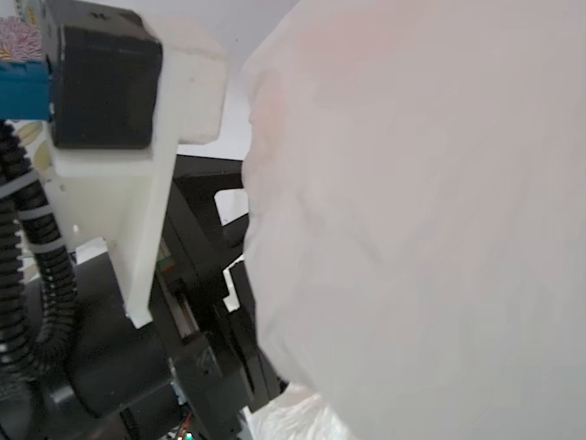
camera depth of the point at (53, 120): 11.1 centimetres
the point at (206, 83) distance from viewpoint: 12.1 centimetres
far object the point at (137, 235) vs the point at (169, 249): The point at (169, 249)
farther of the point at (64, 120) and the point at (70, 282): The point at (70, 282)
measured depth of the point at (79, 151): 11.6 centimetres
